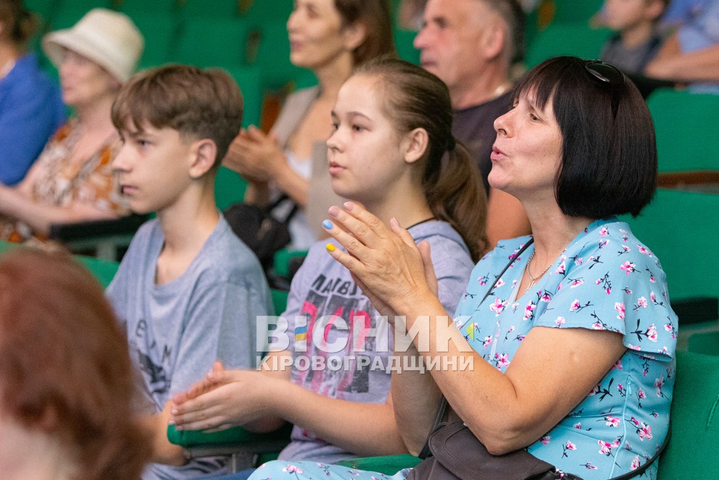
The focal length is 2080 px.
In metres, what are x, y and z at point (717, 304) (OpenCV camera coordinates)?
(0.70, 0.13, 4.08)

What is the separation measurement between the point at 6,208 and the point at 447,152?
2.23 m

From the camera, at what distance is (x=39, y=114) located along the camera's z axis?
6930mm

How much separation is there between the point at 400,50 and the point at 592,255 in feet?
17.9

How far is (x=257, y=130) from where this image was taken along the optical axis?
5.37 m

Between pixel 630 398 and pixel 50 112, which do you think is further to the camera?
pixel 50 112

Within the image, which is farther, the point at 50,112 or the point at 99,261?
the point at 50,112

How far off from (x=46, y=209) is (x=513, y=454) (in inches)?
127

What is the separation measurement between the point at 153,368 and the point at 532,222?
1.04 meters

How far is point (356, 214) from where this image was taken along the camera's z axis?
117 inches

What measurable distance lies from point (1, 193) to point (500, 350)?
3186 mm

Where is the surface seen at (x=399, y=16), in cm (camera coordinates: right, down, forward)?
(20, -110, 1020)

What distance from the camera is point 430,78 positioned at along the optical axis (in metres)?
3.90

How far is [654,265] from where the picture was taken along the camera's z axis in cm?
299

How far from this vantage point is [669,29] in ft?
26.3

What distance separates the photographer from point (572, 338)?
2.81 metres

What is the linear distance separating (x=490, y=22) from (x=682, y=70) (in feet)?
5.11

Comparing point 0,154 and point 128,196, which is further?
point 0,154

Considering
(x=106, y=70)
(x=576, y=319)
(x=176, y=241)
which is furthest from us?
(x=106, y=70)

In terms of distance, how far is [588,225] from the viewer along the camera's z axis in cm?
310

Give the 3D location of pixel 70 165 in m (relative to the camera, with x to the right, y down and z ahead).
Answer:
(-0.84, -0.22, 6.04)

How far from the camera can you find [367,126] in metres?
3.79

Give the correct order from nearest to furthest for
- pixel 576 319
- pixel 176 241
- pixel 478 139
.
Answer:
pixel 576 319 → pixel 176 241 → pixel 478 139
